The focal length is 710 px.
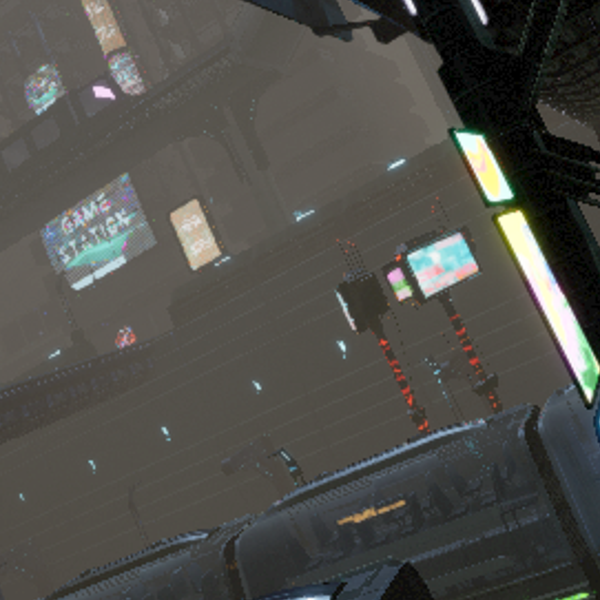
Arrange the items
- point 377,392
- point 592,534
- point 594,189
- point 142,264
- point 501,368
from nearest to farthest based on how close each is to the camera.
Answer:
1. point 594,189
2. point 592,534
3. point 501,368
4. point 377,392
5. point 142,264

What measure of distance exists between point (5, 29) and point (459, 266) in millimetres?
52558

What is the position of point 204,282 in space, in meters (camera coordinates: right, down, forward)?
(-4.89, -1.25, 40.31)

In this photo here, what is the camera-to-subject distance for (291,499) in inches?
739

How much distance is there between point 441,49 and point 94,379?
3503cm

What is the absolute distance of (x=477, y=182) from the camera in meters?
3.90

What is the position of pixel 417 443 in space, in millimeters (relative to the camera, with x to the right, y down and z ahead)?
(2830, 3213, 16932)

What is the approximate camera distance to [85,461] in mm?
45744

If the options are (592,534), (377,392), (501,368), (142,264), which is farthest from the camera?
(142,264)

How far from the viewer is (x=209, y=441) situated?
135 feet

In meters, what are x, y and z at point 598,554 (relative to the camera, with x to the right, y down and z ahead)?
(5.95, 4.92, 14.22)

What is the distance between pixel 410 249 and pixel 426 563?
8.17 metres

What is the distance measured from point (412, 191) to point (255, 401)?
46.3 feet

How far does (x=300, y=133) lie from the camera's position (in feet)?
155

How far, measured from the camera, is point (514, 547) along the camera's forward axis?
17793mm

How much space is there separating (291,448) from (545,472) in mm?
24405

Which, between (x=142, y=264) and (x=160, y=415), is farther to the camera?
(x=142, y=264)

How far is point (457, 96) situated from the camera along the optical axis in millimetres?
4839

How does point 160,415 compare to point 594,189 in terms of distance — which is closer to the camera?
point 594,189

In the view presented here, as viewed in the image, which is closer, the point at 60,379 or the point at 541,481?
the point at 541,481

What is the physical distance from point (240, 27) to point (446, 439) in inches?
1107

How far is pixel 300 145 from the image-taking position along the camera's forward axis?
47.3 meters

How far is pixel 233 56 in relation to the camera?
37341 millimetres
